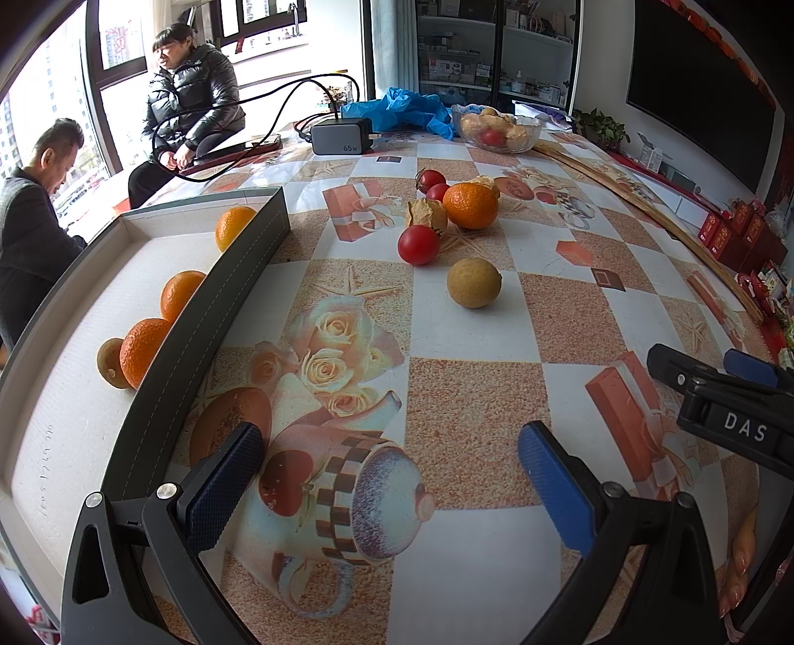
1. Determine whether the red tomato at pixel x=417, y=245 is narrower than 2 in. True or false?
true
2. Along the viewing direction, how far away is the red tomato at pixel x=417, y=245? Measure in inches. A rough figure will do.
7
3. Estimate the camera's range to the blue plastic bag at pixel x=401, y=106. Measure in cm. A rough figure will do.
32
